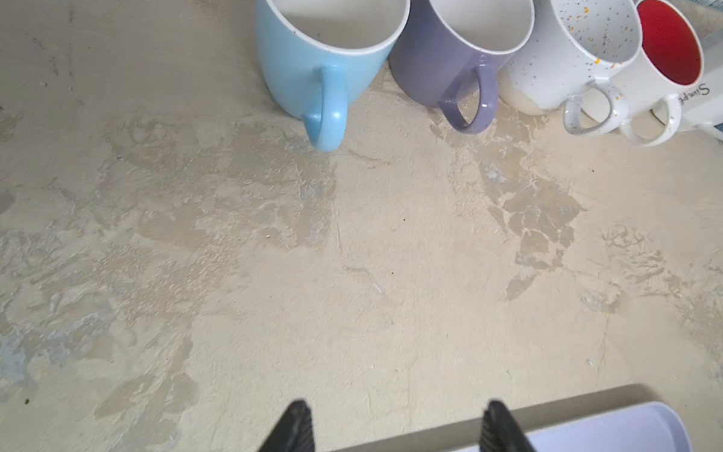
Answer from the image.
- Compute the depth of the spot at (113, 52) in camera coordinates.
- ~10.9 in
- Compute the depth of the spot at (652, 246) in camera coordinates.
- ~14.4 in
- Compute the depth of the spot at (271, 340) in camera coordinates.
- ~10.5 in
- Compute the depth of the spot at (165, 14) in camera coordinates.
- ~11.4 in
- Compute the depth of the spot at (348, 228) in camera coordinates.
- ~11.5 in
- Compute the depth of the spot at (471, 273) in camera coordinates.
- ~12.2 in
